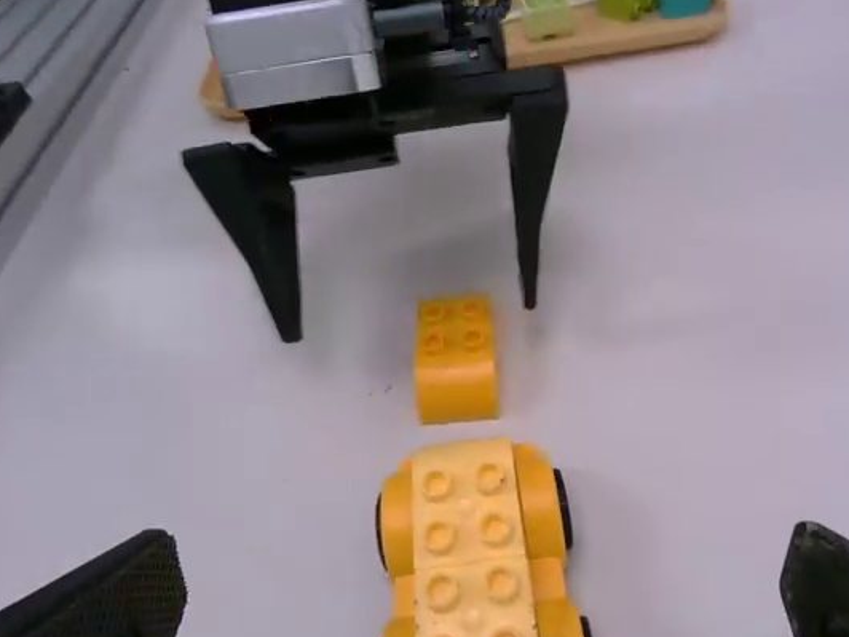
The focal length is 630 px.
If the camera focused exactly on the yellow car seen at column 485, row 633, would the yellow block seen at column 454, row 358 be blurred because it lies in front of the focus or behind the focus?
Behind the focus.
In top-left-origin pixel coordinates, would checking whether the y of the yellow car seen at column 485, row 633 exceeds the y of the yellow block seen at column 454, row 358 return true?
Yes.
